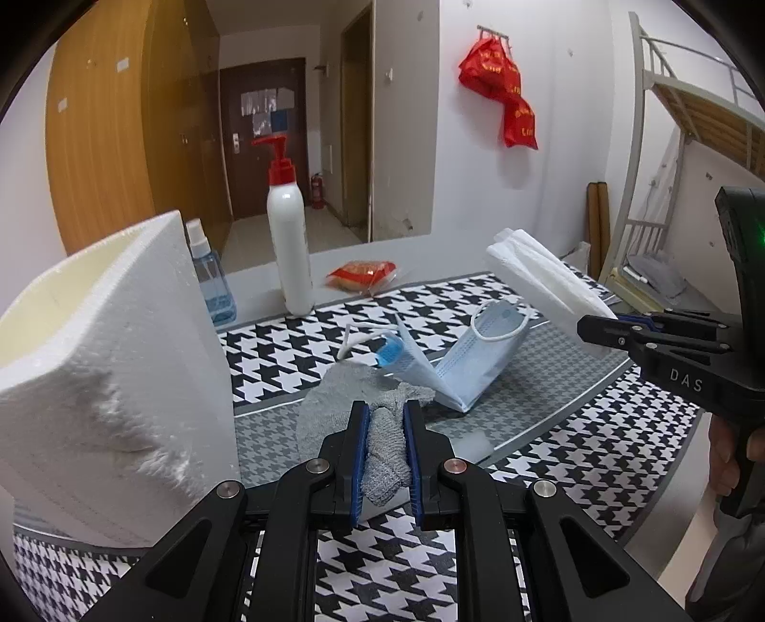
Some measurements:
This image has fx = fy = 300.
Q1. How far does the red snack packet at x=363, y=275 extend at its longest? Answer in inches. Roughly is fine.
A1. Approximately 3 in.

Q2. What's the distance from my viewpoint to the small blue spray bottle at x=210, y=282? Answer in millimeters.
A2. The small blue spray bottle at x=210, y=282 sits about 291 mm away.

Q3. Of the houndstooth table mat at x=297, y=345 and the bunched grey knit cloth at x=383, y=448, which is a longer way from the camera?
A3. The houndstooth table mat is further away.

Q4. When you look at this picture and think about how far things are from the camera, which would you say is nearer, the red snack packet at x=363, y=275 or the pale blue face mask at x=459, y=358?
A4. The pale blue face mask.

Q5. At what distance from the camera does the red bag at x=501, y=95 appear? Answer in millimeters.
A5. 960 mm, roughly.

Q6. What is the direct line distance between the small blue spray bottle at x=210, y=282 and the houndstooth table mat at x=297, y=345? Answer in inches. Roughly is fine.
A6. Just about 5 in.

